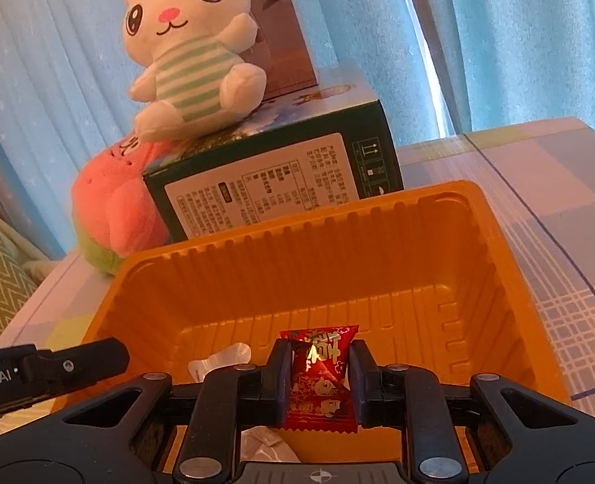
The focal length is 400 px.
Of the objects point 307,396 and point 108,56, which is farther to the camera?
point 108,56

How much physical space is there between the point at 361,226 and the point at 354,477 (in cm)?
22.0

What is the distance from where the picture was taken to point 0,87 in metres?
0.90

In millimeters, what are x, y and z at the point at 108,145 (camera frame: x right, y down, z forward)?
(-429, -218, 838)

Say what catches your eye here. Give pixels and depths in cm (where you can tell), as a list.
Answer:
- tray [298, 223]: 27.4 cm
- red candy packet [318, 382]

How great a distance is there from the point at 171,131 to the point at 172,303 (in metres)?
0.14

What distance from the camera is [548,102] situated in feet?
1.67

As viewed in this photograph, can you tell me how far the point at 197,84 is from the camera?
0.31 metres

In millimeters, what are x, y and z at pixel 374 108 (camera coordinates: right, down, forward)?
(56, -99, 288)

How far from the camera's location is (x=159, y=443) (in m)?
0.08

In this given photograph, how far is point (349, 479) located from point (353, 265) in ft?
0.76

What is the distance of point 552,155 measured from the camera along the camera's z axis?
39.1 centimetres

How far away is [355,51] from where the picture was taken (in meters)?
0.51

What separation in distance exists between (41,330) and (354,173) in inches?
16.08

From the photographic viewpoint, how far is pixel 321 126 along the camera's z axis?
0.978 ft

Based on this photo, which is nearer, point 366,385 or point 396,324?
point 366,385

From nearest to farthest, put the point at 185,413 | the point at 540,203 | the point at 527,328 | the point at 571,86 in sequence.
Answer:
the point at 185,413 < the point at 527,328 < the point at 540,203 < the point at 571,86

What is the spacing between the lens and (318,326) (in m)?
0.29
